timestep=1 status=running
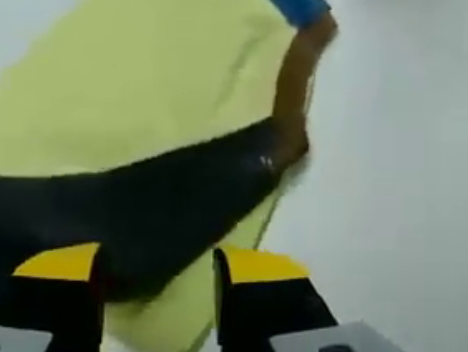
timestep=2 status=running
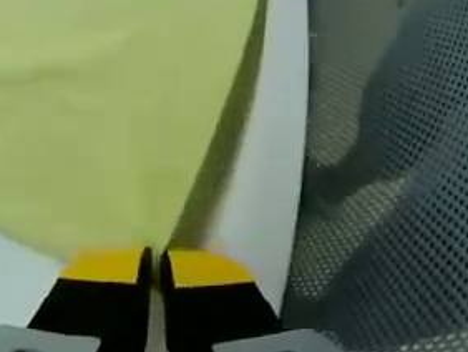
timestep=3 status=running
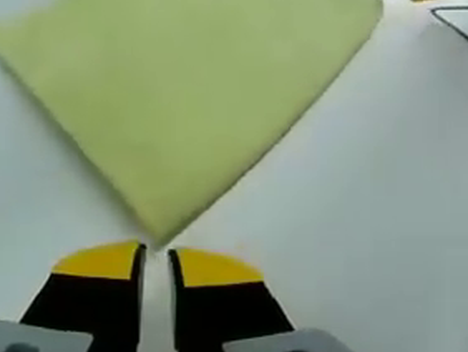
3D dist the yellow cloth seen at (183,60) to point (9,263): 17.7 centimeters.
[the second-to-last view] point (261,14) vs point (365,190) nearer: Point (365,190).
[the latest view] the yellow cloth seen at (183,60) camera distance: 24.1 centimeters.
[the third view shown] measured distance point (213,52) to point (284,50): 6.3 centimeters.
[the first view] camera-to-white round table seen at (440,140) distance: 18.7 centimeters.
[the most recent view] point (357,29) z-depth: 32.7 centimeters.
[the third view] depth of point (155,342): 15.3 centimeters.
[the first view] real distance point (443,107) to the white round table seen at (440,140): 2.8 centimeters.
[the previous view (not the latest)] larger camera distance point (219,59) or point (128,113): Point (219,59).
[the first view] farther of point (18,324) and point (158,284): Point (158,284).
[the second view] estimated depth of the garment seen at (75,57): 16.3 centimeters.
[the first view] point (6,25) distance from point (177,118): 23.5 centimeters.
